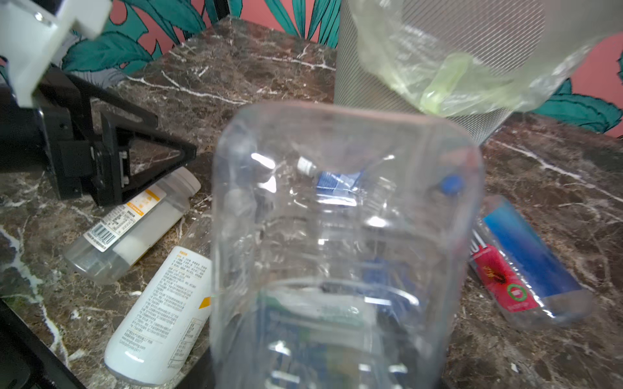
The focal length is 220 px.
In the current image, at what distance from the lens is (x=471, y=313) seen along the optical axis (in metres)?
0.26

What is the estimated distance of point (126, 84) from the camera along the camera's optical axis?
0.47 meters

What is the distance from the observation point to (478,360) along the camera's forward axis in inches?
9.31

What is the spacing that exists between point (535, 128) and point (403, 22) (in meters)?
0.46

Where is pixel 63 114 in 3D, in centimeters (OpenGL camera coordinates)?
(-16.3, 5.4, -14.5)

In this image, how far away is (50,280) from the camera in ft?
0.87

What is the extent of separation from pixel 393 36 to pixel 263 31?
1.849ft

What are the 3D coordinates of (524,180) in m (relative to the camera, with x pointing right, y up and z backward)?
(0.358, 0.032, -0.362)

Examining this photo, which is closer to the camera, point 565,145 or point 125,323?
point 125,323

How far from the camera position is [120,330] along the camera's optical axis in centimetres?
19.0

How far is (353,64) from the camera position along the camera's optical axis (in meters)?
0.24

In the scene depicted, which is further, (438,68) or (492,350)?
(492,350)

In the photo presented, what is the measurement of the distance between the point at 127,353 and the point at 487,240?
0.37 meters

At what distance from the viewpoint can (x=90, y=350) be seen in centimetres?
23.1

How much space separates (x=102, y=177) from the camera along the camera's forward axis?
165 millimetres

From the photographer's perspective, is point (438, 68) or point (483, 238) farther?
point (483, 238)

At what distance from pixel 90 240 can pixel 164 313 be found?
0.407 ft
